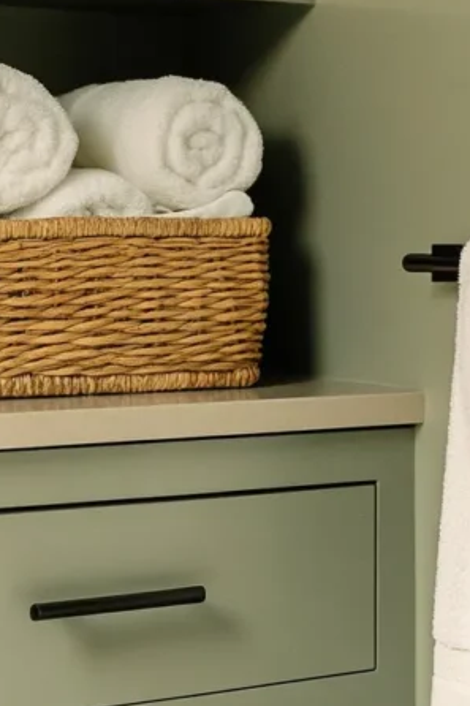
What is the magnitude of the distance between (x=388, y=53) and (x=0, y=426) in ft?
1.87

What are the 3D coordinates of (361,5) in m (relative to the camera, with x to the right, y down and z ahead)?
(0.13, -0.34, 1.76)

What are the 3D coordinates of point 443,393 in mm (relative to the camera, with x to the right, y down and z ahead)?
(194, 37, 1656)

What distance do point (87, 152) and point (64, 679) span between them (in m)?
0.53

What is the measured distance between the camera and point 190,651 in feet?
5.08

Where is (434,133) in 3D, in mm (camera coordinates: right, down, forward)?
(187, -206, 1674)

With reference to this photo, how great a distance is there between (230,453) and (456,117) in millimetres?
378

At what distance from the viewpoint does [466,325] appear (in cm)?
144

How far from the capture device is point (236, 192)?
172 centimetres

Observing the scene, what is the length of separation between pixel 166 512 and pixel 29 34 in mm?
674

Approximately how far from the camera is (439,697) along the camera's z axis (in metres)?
1.39

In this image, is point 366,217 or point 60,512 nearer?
point 60,512

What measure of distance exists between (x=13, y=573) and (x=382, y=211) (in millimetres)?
541

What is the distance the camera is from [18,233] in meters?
1.57

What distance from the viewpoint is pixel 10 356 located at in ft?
5.19

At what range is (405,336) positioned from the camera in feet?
5.64

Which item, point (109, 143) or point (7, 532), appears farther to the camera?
point (109, 143)

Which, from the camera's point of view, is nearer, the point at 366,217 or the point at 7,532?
the point at 7,532

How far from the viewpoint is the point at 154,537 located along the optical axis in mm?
1532

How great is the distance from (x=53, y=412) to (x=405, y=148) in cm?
47

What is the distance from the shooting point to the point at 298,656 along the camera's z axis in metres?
1.61
